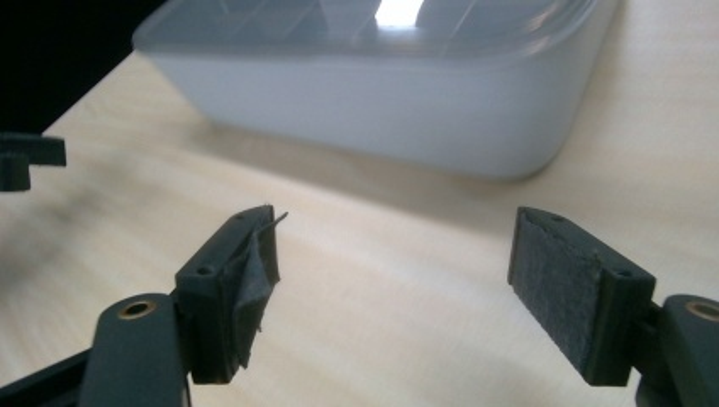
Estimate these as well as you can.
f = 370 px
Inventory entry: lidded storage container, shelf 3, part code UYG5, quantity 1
Where along the depth axis is pixel (423,56), counting from the camera? (Unit: centimeters)
=> 15.1 cm
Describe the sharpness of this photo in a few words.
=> Slightly soft and blurry
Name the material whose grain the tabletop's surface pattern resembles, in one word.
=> Wood
Need the farther of pixel (599,301) and the box at pixel (382,94) from the camera.
=> The box at pixel (382,94)
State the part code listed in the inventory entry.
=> Part code UYG5
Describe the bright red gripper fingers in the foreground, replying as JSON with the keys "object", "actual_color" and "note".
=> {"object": "gripper fingers", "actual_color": "black", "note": "The gripper fingers are black or dark grey, not bright red."}
Judging from the image, how far is the box at pixel (382,94) from pixel (599,301)? (Unit: centimeters)
=> 14.0 cm
Looking at this photo, what's the depth of pixel (150,180)? (Unit: centimeters)
=> 31.4 cm
